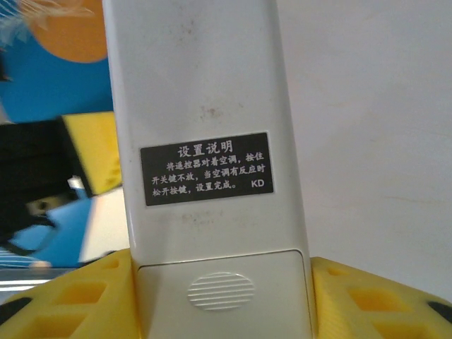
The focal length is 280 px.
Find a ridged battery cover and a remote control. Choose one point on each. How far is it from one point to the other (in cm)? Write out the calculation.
Ridged battery cover: pixel (220, 289), depth ≈ 7.5 cm
Remote control: pixel (212, 106), depth ≈ 7.9 cm
Offset in the image plane ≈ 5.0 cm
Depth offset = 7.9 - 7.5 = 0.4 cm
Distance = √(offset in the image plane² + depth offset²) = √(5.0² + 0.4²) = 5.0 cm
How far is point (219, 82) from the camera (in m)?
0.079
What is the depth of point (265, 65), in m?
0.078
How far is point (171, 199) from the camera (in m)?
0.078
